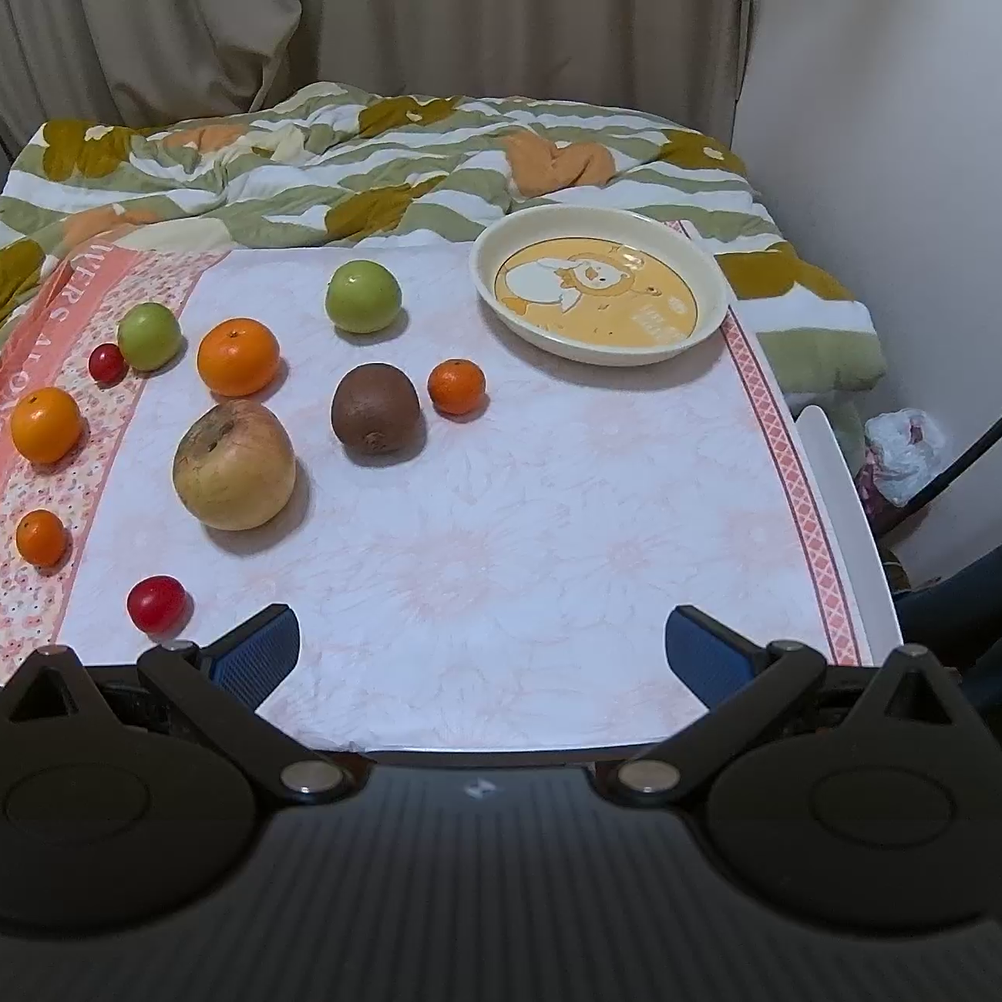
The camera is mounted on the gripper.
In a swap of the kiwi and the red tomato at (155, 600), is the red tomato at (155, 600)'s trip across the image toward the left or right?
1: left 2: right
Answer:
2
To pass between the kiwi and the red tomato at (155, 600) without going around either, which side of the red tomato at (155, 600) should the fingers skim past, right or left?
1: right 2: left
Answer:
1
